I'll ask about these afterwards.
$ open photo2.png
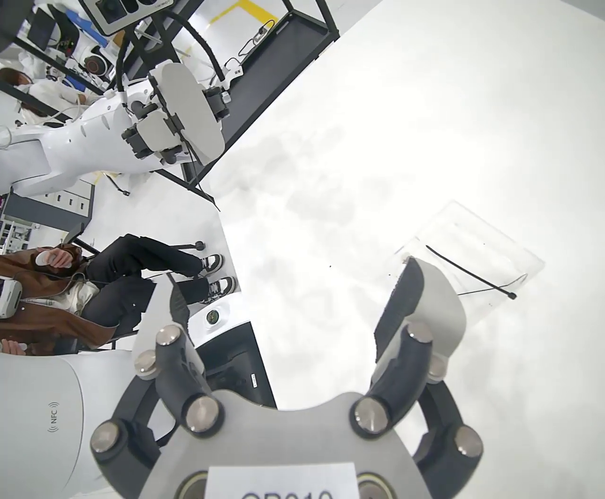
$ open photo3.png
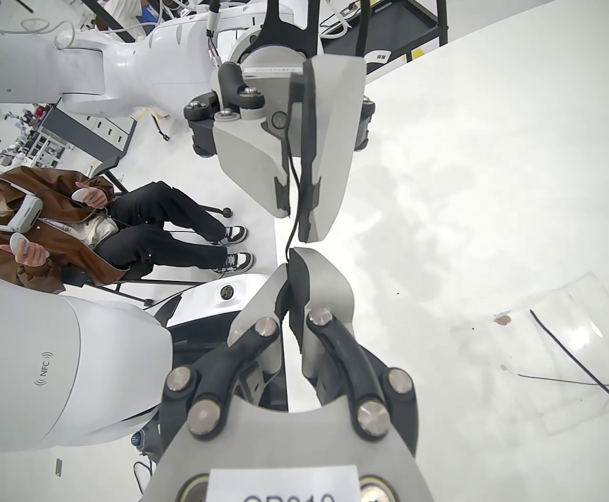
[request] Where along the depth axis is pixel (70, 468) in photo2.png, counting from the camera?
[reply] 28.2 centimeters
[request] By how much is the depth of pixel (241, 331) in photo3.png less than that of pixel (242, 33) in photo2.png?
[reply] 178.7 centimeters
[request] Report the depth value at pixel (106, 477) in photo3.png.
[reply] 120.7 centimeters
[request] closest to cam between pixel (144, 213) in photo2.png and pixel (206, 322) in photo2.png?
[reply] Pixel (206, 322) in photo2.png
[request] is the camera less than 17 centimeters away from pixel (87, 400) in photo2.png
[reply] Nope
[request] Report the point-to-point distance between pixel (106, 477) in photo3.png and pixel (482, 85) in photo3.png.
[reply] 217.2 centimeters
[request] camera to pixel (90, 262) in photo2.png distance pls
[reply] 103.9 centimeters
